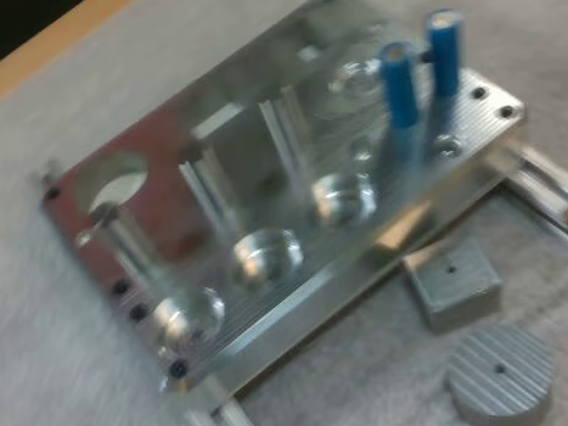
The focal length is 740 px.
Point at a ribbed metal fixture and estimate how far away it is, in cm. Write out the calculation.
Position in the image: (501, 368)
Endpoints: (448, 380), (552, 380)
Apparent span = 552 − 448 = 104 px
Physical span ≈ 4.9 cm
Distance = focal length × physical span ÷ apparent span = 740 × 4.9 ÷ 104 = 34.9 cm
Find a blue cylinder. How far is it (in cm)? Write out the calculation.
Position in the image: (395, 56)
Endpoints: (394, 43), (402, 127)
Apparent span = √((402 − 394)² + (127 − 43)²) = 84 px
Physical span ≈ 4.8 cm
Distance = focal length × physical span ÷ apparent span = 740 × 4.8 ÷ 84 = 42.3 cm
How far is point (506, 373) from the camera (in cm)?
36.2
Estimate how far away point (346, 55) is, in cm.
46.4
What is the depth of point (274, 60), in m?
0.48
